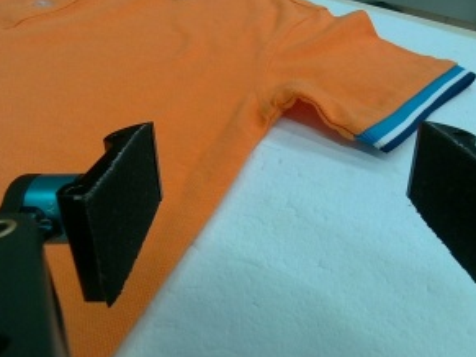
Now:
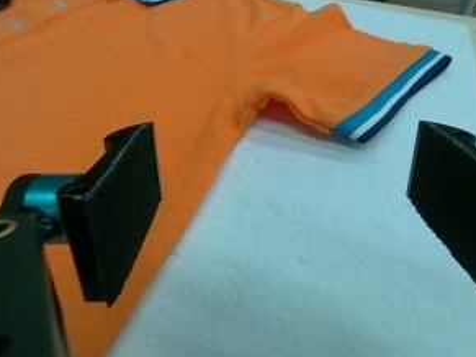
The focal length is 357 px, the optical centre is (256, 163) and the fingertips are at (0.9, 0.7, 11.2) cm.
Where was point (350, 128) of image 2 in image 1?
[374, 136]
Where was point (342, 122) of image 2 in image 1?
[367, 129]
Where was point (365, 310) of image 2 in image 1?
[383, 319]
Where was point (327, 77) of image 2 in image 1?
[352, 83]
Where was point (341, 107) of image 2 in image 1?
[366, 114]
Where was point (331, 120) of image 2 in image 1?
[356, 126]
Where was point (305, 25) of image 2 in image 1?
[331, 29]
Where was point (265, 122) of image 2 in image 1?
[289, 122]
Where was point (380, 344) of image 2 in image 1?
[396, 354]
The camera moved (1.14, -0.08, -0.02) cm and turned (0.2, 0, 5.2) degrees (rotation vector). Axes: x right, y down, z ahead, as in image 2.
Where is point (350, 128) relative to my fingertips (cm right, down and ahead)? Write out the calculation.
In image 1: (374, 136)
Lens distortion: small
Without the rotation = (374, 136) rotated by (-0.2, 0, -5.2) degrees = (371, 127)
Disparity in x = 371 - 350 = 21 px
Pixels from centre = 371 - 256 = 115 px
Depth = (focal length · move right - pixels from centre · move ahead) / disparity = (357 · 1.14 - 115 · (-0.02)) / 21 = (406.98 - (-2.3)) / 21 = 409.28 / 21 = 19.5 cm
Right of the camera = (x - centre x) · depth / focal length = (350 - 256) · 19.5 / 357 = 5.1 cm
Down from the camera = (y - centre y) · depth / focal length = (128 - 163) · 19.5 / 357 = -1.9 cm
From the fingertips = (right, down, depth) - fingertips = (5.1, -1.9, 19.5) - (0.9, 0.7, 11.2) = (4.2, -2.6, 8.3) cm
Between the fingers? no
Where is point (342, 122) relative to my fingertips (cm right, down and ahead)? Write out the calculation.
In image 1: (367, 129)
Lens distortion: small
Without the rotation = (367, 129) rotated by (-0.2, 0, -5.2) degrees = (363, 120)
Disparity in x = 363 - 342 = 21 px
Pixels from centre = 363 - 256 = 107 px
Depth = (focal length · move right - pixels from centre · move ahead) / disparity = (357 · 1.14 - 107 · (-0.02)) / 21 = (406.98 - (-2.14)) / 21 = 409.12 / 21 = 19.5 cm
Right of the camera = (x - centre x) · depth / focal length = (342 - 256) · 19.5 / 357 = 4.7 cm
Down from the camera = (y - centre y) · depth / focal length = (122 - 163) · 19.5 / 357 = -2.2 cm
From the fingertips = (right, down, depth) - fingertips = (4.7, -2.2, 19.5) - (0.9, 0.7, 11.2) = (3.8, -2.9, 8.3) cm
Between the fingers? no
